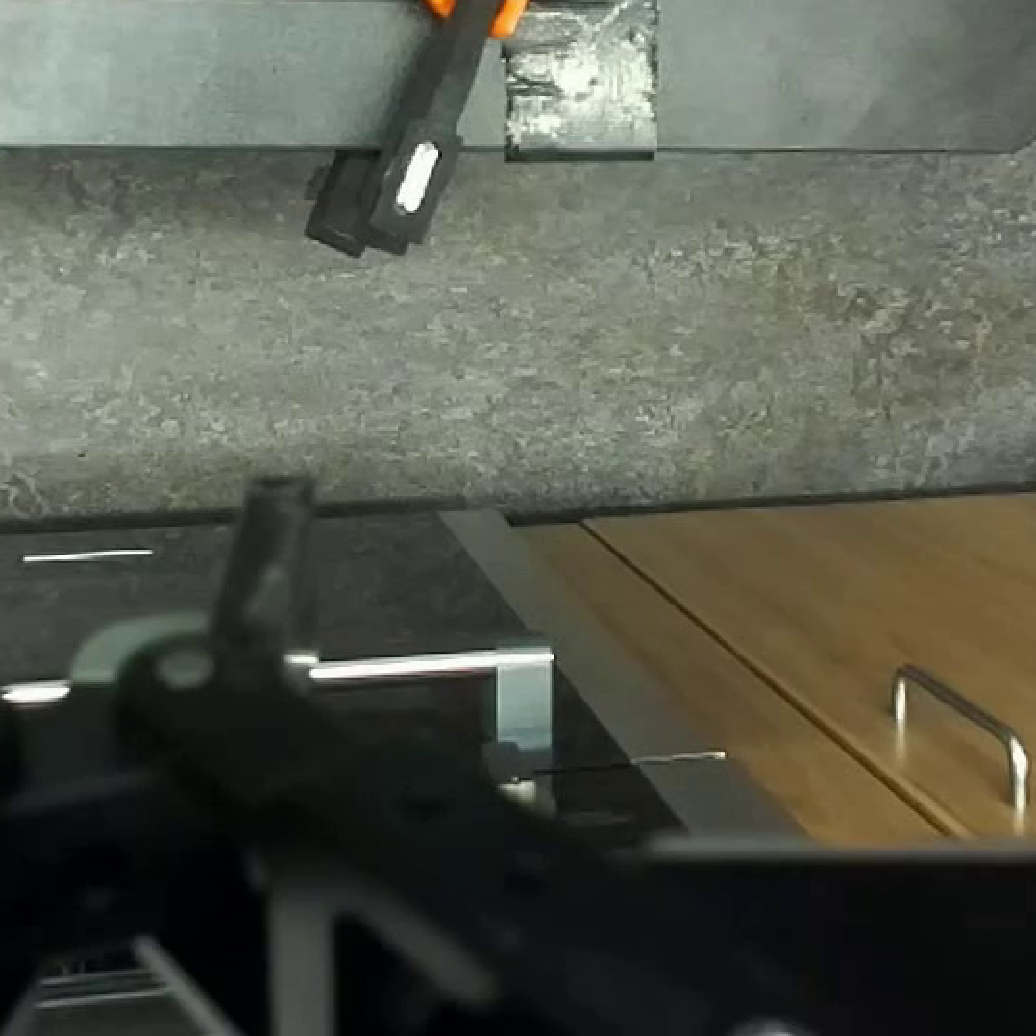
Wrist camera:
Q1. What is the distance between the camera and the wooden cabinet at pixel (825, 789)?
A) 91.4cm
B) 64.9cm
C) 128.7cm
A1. B

